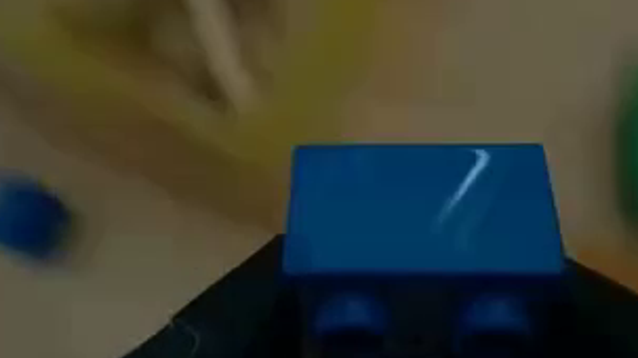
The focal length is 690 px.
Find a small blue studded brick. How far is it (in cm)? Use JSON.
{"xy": [422, 268], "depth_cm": 8.0}
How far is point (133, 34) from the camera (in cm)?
35.9
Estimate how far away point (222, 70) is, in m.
0.325
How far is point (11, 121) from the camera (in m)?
0.376
